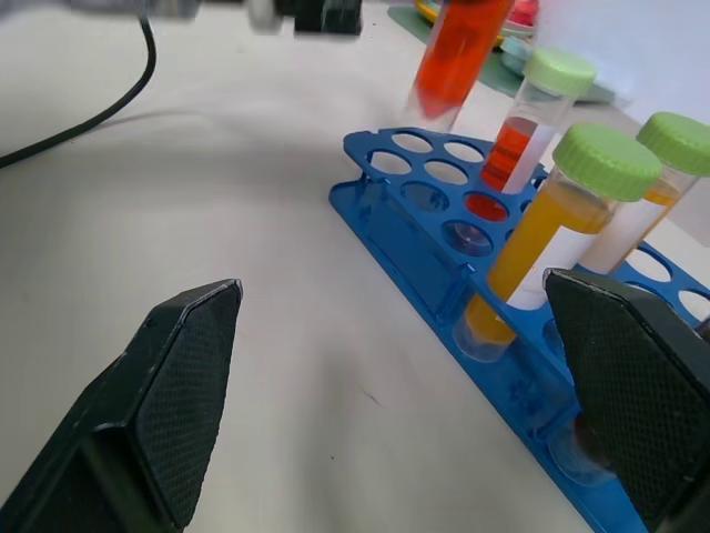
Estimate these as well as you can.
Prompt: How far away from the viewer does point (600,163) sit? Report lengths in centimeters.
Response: Roughly 14.1 cm from the viewpoint.

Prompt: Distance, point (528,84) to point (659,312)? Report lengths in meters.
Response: Straight line: 0.189 m.

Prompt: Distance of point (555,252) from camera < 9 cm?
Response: no

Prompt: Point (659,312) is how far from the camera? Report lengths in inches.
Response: Point (659,312) sits about 2.7 in away.

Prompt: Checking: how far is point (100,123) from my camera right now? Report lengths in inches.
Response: Estimated at 11.2 in.

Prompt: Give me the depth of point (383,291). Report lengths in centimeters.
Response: 23.9 cm, roughly.

